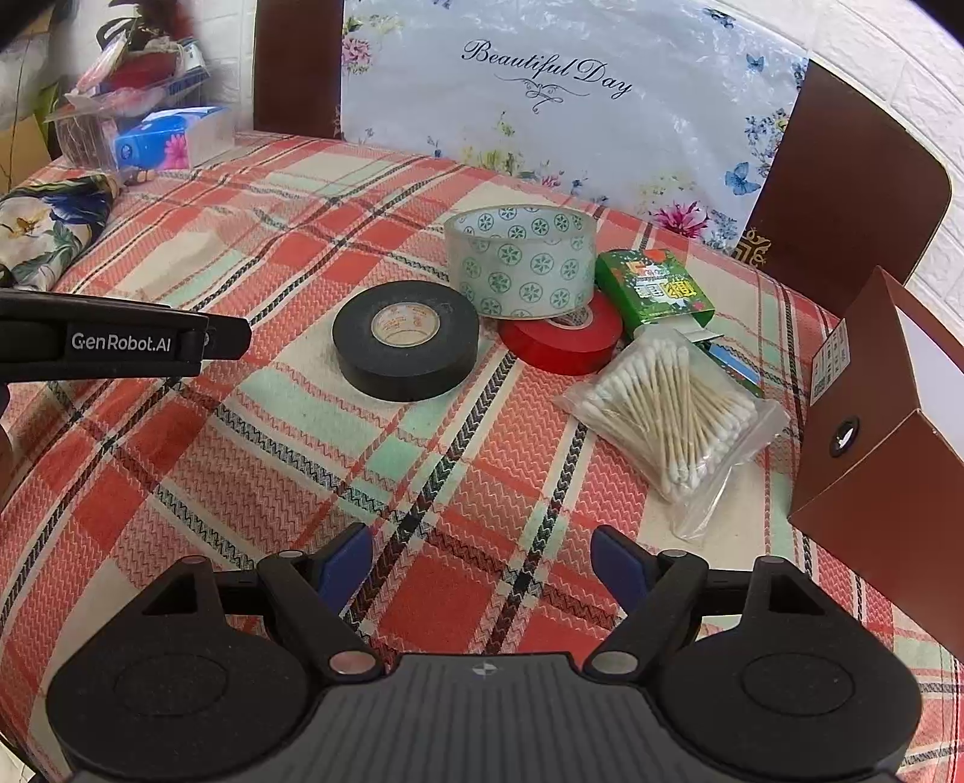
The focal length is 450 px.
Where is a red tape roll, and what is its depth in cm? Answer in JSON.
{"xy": [560, 340], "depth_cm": 22.8}
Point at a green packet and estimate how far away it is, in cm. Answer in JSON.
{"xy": [653, 292], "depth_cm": 24.3}
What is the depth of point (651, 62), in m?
0.281
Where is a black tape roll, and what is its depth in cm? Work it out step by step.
Position in the image: (405, 338)
Opposite edges: (333, 340), (477, 340)
Size in pixels = 477 - 333 = 144 px
True size: about 7.1 cm
Distance from the camera = focal length * true size / size in pixels = 450 * 7.1 / 144 = 22.2 cm
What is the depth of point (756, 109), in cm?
27.2
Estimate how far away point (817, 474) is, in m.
0.191
